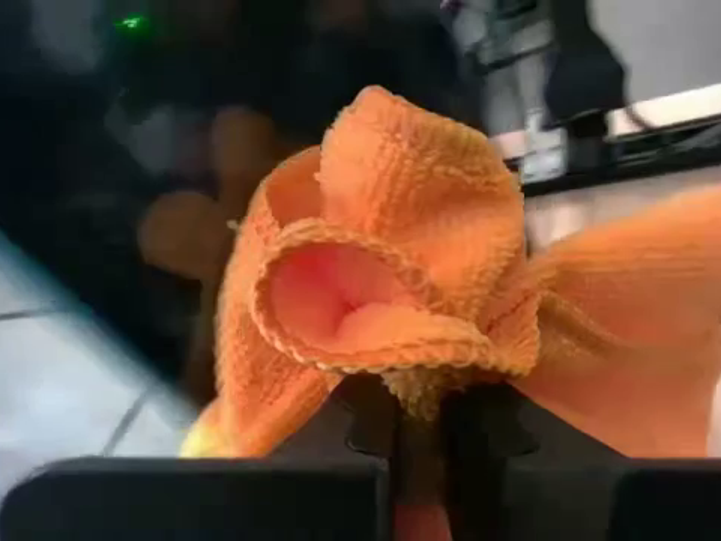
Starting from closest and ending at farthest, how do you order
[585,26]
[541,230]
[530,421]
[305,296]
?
[530,421]
[305,296]
[585,26]
[541,230]

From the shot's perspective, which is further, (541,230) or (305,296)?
(541,230)

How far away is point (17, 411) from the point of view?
2.520 meters

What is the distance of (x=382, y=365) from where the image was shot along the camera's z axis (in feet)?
0.261

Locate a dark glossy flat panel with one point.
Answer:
(174,137)

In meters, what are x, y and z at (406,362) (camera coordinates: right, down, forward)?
(0.007, 0.015, 0.078)

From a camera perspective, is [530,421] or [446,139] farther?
[446,139]

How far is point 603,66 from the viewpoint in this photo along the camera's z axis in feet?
1.661

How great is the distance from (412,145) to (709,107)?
2.279 feet

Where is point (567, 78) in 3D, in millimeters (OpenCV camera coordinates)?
(222, -205, 516)

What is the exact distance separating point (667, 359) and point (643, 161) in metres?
0.550

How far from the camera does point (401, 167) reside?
90 mm

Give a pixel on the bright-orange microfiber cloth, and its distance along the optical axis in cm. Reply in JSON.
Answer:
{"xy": [398, 271], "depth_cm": 8.4}

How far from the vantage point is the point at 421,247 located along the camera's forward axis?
0.091 meters

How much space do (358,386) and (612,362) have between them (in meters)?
0.059

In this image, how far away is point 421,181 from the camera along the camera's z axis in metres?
0.090

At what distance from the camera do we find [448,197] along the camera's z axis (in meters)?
0.093

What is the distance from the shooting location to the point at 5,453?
7.530ft

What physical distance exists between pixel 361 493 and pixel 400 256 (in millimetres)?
53
